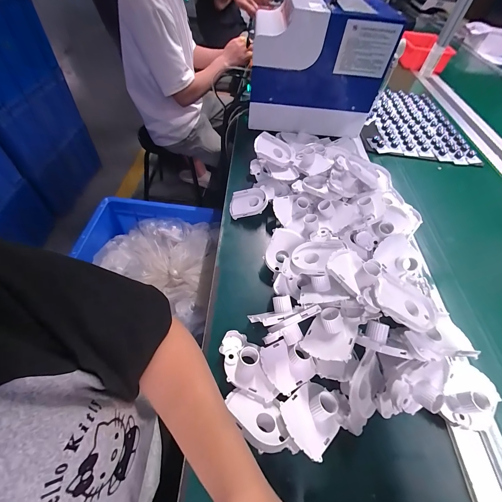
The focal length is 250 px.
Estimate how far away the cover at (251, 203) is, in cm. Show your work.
Endpoints: (229, 208), (268, 199)
Real size ≈ 8.7 cm
Size in pixels = √((268 - 229)² + (208 - 199)²) = 40 px
Distance = focal length · real size / size in pixels = 250 · 8.7 / 40 = 54.4 cm
